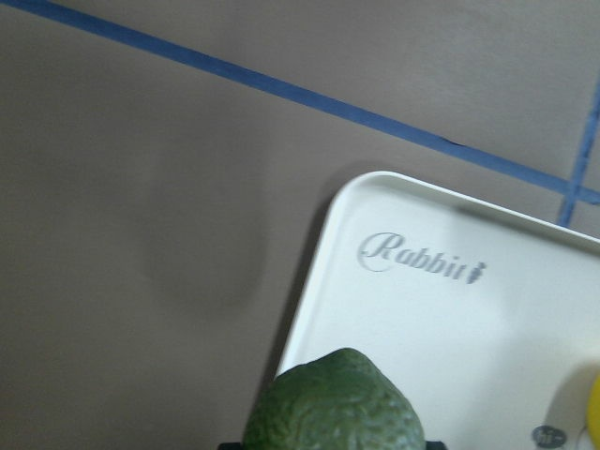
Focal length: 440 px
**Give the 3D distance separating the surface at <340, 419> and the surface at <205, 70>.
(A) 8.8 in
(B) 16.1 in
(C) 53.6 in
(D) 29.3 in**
A

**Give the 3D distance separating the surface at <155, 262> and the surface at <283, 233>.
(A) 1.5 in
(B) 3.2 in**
B

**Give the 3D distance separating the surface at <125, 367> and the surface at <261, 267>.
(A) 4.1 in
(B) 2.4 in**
A

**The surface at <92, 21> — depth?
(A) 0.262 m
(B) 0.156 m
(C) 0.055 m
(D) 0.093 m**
A

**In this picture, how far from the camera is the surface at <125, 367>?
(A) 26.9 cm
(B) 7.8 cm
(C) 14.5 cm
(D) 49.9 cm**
A

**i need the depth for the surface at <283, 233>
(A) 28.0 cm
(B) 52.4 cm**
A

